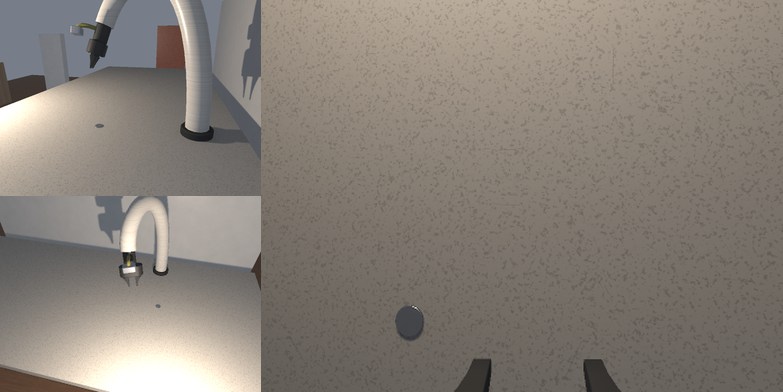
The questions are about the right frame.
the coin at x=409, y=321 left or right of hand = left
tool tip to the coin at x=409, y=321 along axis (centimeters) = 15.4
